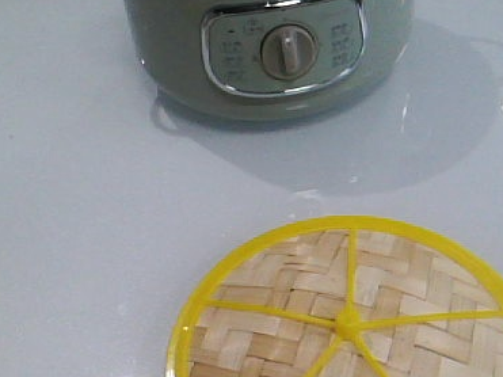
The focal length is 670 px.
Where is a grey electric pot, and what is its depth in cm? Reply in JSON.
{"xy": [252, 31], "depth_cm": 47.1}
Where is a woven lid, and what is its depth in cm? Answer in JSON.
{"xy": [324, 304], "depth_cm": 40.0}
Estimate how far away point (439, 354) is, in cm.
37.7
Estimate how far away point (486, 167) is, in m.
0.511
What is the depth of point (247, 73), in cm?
49.3
